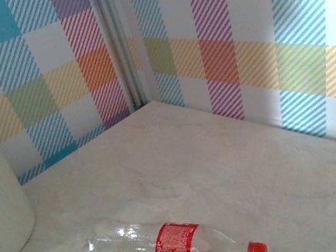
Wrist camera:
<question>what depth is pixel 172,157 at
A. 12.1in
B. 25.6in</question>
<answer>B</answer>
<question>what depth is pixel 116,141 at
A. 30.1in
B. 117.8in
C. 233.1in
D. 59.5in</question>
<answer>A</answer>
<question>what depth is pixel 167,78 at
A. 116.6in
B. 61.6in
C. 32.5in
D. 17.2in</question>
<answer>C</answer>
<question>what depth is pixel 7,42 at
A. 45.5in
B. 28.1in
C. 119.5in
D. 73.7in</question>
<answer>B</answer>
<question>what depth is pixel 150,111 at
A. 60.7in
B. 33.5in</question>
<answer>B</answer>
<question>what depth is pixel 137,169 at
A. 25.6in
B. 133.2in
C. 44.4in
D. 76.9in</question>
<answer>A</answer>
